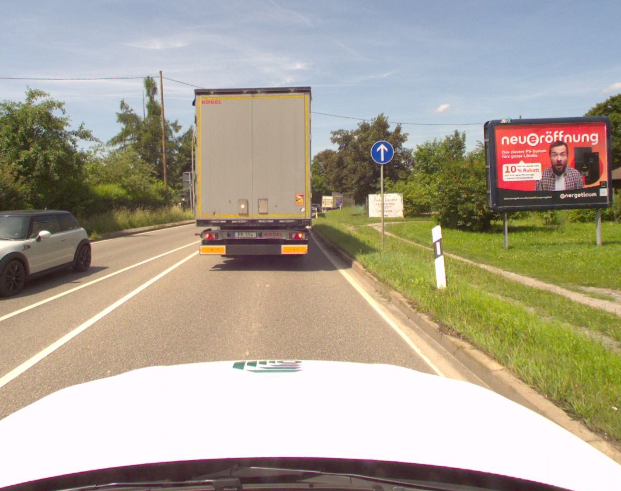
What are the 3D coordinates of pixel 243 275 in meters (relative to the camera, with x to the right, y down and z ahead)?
(-1.45, 0.61, 8.87)

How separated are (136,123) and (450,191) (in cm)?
3213

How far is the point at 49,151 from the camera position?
51.2 ft

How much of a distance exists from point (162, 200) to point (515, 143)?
25636mm

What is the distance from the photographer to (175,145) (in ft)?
126

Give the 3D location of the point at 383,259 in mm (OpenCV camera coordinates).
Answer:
(1463, 255, 9312)

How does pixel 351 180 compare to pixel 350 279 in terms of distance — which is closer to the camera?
pixel 350 279

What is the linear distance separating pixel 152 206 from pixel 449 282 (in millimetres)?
27098

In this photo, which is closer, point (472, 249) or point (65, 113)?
point (472, 249)

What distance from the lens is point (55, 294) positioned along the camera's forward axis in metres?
6.78

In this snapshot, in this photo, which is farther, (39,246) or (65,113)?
(65,113)

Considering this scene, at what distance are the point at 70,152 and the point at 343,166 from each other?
101 feet

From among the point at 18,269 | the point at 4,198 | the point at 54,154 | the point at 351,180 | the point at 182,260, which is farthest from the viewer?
the point at 351,180

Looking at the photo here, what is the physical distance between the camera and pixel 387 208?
3280 centimetres

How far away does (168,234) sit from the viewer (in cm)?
2000

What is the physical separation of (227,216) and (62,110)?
1209 cm

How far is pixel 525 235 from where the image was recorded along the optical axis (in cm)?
1813

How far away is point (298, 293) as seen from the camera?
283 inches

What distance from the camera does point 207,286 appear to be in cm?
766

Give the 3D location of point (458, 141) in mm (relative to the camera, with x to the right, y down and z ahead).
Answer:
(15401, -11058, 46352)

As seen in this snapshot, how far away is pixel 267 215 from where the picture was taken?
9.18 m

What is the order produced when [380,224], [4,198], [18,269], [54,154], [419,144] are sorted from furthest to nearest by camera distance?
[419,144], [380,224], [54,154], [4,198], [18,269]

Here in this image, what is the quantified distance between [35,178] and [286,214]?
1239 cm
